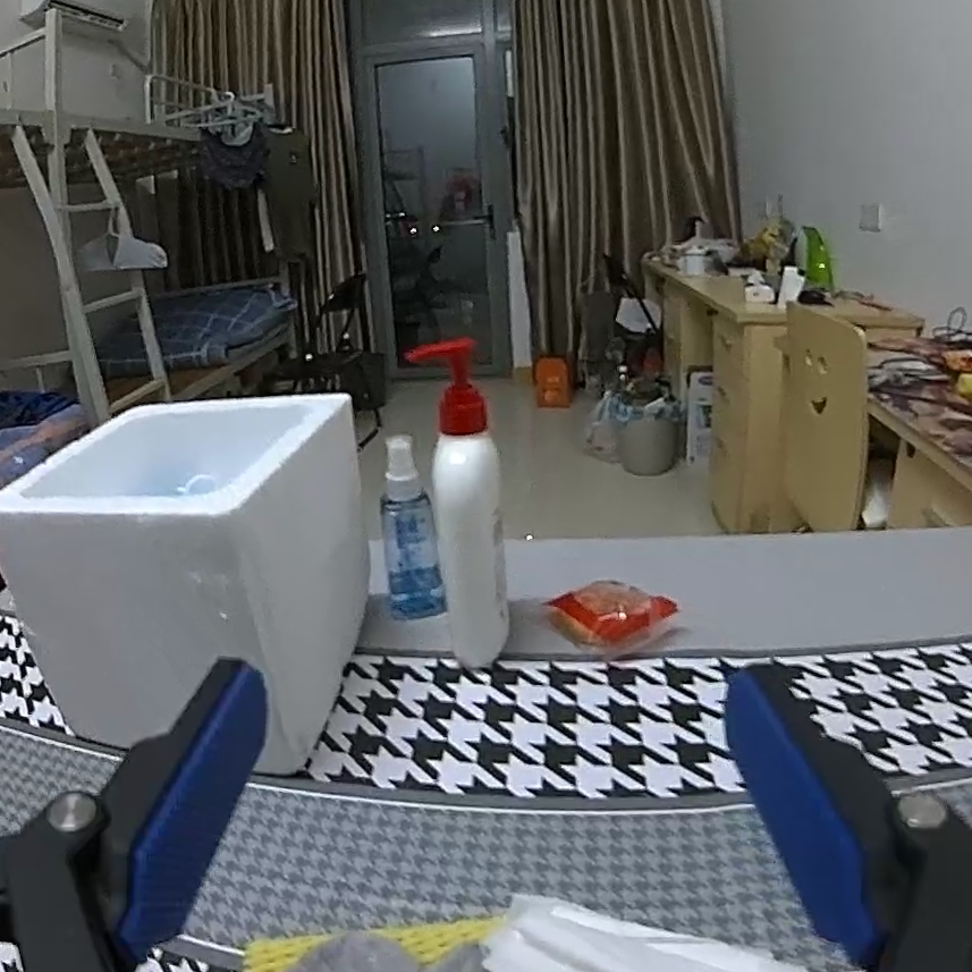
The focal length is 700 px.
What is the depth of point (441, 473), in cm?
39.2
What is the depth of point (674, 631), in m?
0.451
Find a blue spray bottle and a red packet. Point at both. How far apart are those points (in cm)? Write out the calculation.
Blue spray bottle: pixel (408, 538), depth ≈ 46.7 cm
Red packet: pixel (611, 611), depth ≈ 43.7 cm
Difference in the image plane ≈ 14.0 cm
Depth difference = 46.7 − 43.7 = 3.0 cm
Straight-line distance = √(difference in the image plane² + depth difference²) = √(14.0² + 3.0²) = 14.3 cm
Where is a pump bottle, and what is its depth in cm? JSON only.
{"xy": [471, 529], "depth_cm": 39.5}
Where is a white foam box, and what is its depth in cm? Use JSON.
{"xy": [185, 572], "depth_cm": 29.1}
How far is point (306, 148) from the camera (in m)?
3.435
